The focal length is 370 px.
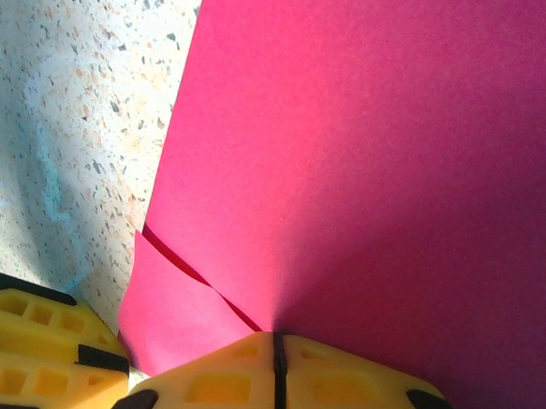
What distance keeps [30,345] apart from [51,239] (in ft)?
0.172

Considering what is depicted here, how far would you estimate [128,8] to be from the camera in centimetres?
9.2

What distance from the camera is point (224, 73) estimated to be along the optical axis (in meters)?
0.079

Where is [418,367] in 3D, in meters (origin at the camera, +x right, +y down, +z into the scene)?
(0.028, 0.031, 0.069)

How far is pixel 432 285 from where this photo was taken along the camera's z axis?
0.063 m

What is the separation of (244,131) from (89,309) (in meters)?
0.130

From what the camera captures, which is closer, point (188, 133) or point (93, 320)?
point (188, 133)

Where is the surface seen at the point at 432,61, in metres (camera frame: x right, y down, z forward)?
(0.023, -0.021, 0.054)

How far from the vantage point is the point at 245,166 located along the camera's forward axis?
82mm

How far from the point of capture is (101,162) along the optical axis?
0.399 feet

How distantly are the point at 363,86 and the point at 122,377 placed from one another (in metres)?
0.141

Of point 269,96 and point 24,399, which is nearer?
point 269,96

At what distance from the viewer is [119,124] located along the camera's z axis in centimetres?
10.9

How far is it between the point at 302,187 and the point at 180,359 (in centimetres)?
8.5

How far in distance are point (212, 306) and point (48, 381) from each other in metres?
0.072

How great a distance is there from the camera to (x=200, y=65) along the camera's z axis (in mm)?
82

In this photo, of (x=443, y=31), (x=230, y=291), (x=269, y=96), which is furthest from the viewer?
(x=230, y=291)

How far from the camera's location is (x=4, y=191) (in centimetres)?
19.4

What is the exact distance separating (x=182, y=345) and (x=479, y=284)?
0.314ft

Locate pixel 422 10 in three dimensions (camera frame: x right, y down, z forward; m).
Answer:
(0.021, -0.028, 0.053)

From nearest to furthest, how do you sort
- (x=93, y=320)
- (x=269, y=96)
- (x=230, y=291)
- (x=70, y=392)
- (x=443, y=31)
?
(x=443, y=31) < (x=269, y=96) < (x=230, y=291) < (x=70, y=392) < (x=93, y=320)

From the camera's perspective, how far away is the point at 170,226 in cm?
10.6

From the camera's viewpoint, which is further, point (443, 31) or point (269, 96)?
point (269, 96)
